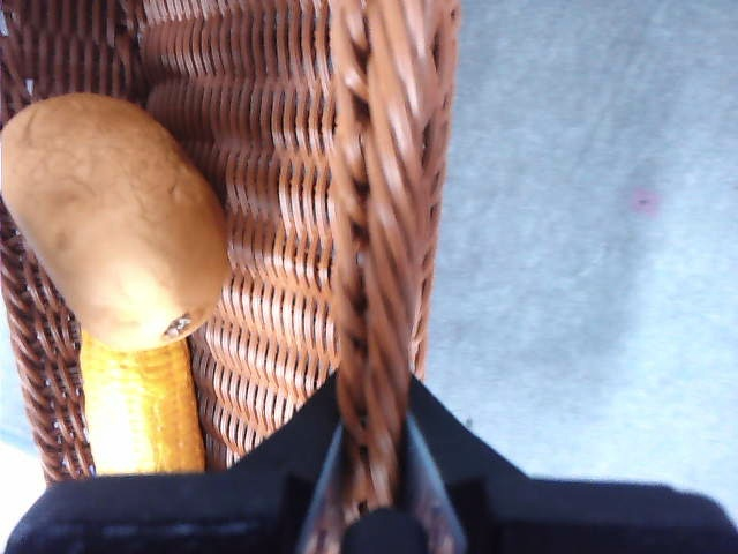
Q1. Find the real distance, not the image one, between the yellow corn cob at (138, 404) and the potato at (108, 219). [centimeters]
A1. 7.7 centimetres

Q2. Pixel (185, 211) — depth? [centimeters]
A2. 16.3 centimetres

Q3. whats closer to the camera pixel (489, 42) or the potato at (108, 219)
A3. the potato at (108, 219)

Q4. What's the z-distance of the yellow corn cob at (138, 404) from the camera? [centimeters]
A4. 19.2 centimetres

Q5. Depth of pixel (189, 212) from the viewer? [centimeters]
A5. 16.5 centimetres

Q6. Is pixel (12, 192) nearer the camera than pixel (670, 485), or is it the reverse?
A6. pixel (12, 192)

